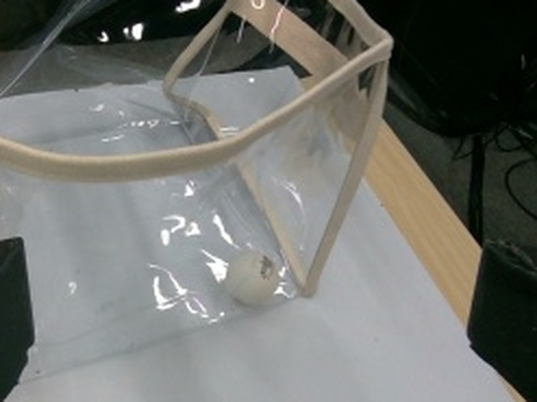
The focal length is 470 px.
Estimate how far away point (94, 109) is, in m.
0.446
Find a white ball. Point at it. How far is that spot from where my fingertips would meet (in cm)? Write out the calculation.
Where the fingertips would meet: pixel (247, 263), depth ≈ 11.2 cm
White ball: pixel (251, 281), depth ≈ 35.0 cm
Ahead = object depth − fingertip depth = 35.0 − 11.2 = 23.8 cm
Right of the fingertips ≈ 2.2 cm
Down from the fingertips ≈ 3.1 cm
Distance = √(ahead² + right² + down²) = √(23.8² + 2.2² + 3.1²) = 24.1 cm
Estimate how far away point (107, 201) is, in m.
0.397
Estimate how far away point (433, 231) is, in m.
0.475
